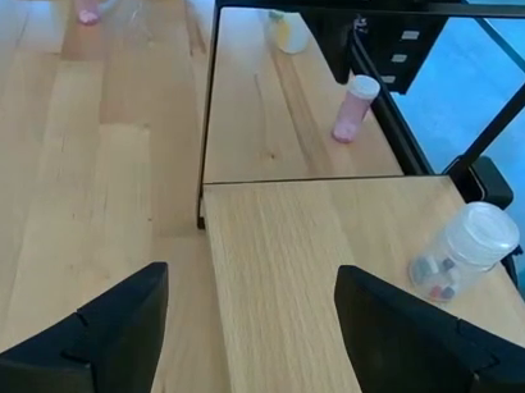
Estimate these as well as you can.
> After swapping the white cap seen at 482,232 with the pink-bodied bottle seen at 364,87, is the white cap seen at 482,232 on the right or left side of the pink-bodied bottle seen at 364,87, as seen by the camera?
left
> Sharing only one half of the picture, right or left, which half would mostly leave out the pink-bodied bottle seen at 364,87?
left
